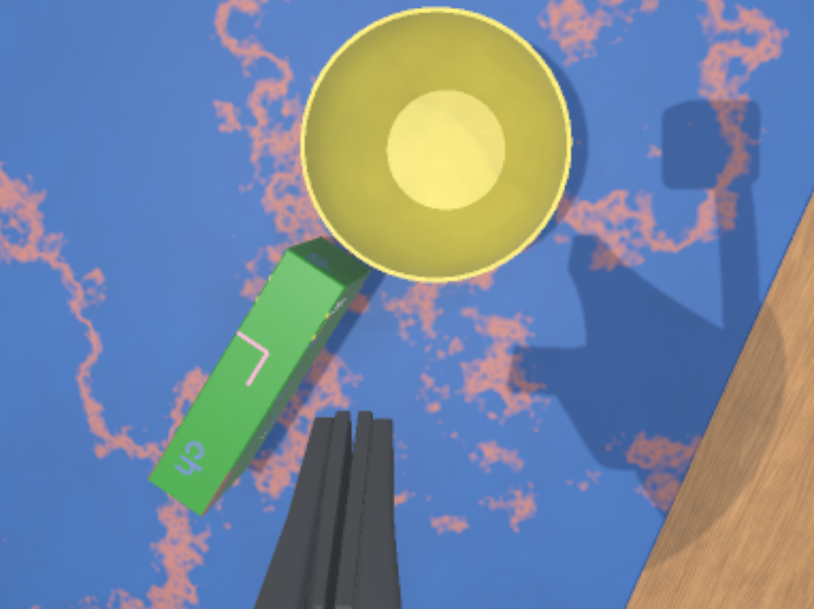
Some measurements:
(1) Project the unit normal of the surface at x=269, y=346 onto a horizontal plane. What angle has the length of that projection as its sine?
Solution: 0°
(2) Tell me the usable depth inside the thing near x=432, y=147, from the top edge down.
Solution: 5.2 centimeters
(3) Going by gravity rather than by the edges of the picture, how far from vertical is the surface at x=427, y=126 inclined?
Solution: 90°
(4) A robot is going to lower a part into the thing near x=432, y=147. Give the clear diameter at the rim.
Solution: 11.2 centimeters
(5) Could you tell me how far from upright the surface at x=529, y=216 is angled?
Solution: 21°
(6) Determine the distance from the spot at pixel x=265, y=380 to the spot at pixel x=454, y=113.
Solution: 15.6 centimeters
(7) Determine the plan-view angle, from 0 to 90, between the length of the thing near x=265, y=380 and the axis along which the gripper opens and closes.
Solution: 58°
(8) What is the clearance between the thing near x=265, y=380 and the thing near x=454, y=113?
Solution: 1.4 centimeters
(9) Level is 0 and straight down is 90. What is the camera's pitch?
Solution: 76°
